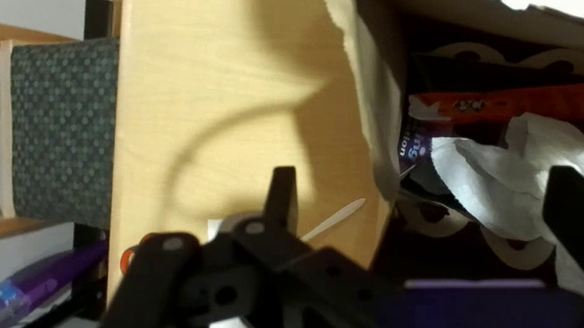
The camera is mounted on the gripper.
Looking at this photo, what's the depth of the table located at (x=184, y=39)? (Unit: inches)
around 23.2 in
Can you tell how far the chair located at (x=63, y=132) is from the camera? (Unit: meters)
around 1.013 m
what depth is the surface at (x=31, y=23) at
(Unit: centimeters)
around 125.2 cm
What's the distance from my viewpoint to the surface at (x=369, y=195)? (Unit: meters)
around 0.538 m
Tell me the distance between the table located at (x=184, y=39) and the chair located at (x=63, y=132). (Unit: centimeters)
around 55.2 cm
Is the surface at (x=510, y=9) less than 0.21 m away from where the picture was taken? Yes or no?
yes
